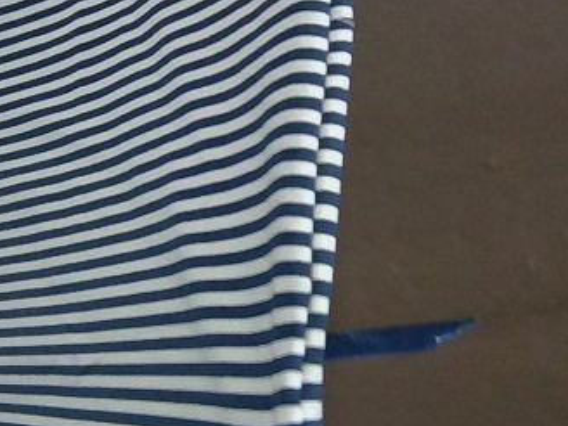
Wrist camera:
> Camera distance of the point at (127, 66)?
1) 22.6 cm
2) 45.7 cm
1
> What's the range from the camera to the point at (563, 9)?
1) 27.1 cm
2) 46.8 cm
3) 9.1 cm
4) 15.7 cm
1
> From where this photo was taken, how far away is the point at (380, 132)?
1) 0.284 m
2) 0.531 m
1
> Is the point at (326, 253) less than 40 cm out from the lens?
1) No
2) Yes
2
